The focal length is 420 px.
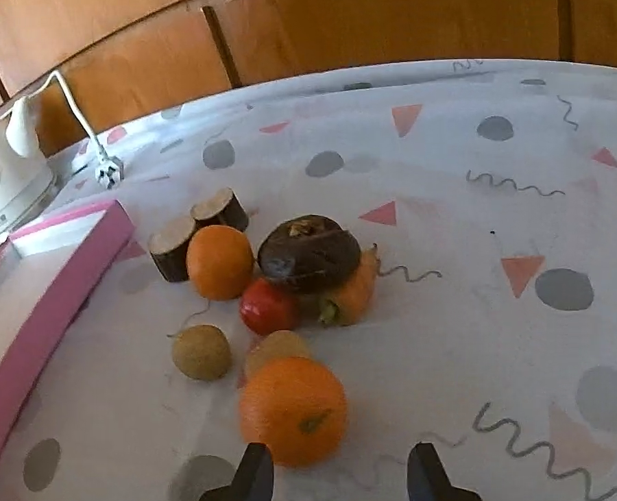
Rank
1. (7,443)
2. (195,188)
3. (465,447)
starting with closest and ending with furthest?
(465,447)
(7,443)
(195,188)

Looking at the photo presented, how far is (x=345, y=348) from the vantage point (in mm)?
181

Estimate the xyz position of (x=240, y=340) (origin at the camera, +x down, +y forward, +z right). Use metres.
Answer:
(0.043, 0.200, -0.033)

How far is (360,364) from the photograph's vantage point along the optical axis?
0.565 ft

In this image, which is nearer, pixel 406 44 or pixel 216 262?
pixel 216 262

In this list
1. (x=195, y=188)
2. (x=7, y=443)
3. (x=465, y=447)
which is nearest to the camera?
(x=465, y=447)

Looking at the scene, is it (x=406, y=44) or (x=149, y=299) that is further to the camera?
(x=406, y=44)

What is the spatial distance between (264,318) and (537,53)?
0.430 meters

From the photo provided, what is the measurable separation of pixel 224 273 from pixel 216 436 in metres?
0.082

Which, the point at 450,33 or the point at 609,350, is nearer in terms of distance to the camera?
the point at 609,350

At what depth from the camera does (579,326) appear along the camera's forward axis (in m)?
0.157

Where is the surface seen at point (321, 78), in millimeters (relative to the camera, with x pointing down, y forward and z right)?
(-198, 454, 11)

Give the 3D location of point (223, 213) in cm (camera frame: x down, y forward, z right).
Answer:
(-2.5, 26.8, -5.4)

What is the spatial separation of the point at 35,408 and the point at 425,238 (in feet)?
0.810

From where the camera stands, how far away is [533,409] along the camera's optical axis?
134 mm

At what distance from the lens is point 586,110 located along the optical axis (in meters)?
0.274

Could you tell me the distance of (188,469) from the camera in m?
0.149

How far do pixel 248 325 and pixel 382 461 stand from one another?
8.9 centimetres

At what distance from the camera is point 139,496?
14.2 centimetres

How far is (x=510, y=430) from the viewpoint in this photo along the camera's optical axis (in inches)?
5.13

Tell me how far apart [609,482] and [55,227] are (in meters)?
0.432

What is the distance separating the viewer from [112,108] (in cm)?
52.7

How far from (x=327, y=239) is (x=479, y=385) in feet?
0.287
